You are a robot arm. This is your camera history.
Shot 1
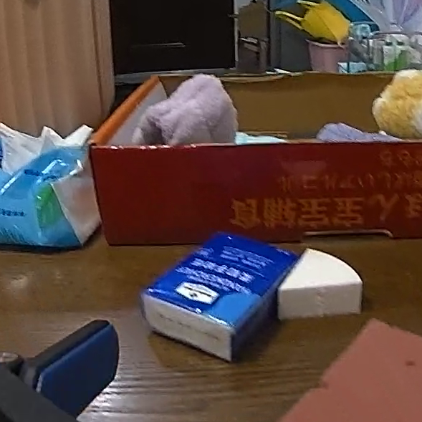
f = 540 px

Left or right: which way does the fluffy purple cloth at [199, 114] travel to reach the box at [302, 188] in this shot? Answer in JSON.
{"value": "right"}
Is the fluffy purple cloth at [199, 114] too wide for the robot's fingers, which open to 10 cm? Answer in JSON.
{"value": false}
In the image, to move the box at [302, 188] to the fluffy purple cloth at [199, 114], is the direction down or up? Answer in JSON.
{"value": "up"}
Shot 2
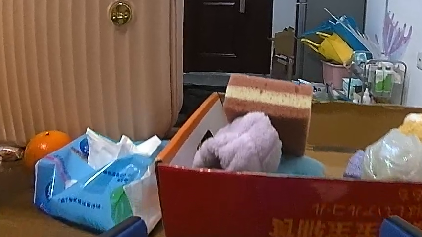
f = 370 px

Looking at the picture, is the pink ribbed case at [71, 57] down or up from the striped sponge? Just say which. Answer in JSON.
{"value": "up"}
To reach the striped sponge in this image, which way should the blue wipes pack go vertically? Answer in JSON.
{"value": "up"}
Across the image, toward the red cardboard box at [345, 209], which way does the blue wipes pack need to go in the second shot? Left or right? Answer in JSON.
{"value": "right"}
